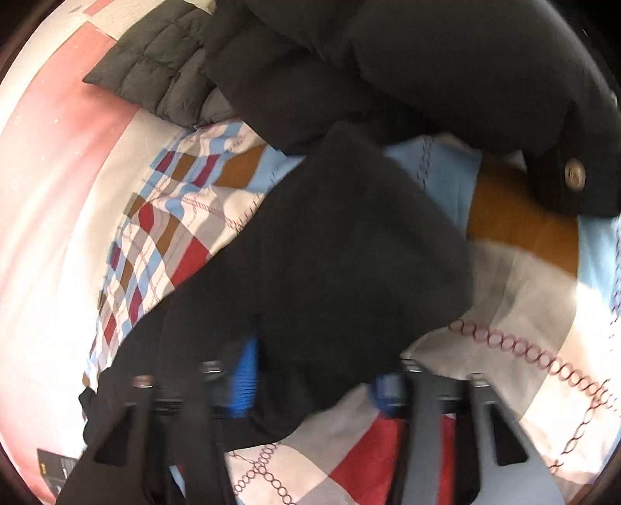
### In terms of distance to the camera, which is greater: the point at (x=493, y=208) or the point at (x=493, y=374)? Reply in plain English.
That's the point at (x=493, y=208).

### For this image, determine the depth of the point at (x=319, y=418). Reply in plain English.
The point at (x=319, y=418) sits about 112 millimetres away.

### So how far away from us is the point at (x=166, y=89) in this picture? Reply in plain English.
427 millimetres, roughly.

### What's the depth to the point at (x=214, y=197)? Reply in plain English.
Roughly 282 millimetres from the viewpoint.

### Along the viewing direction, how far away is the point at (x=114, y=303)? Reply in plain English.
Looks like 441 millimetres.

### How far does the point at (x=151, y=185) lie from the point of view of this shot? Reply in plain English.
I'd estimate 517 millimetres.

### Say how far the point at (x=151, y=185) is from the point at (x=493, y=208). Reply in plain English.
Looks like 693 millimetres.

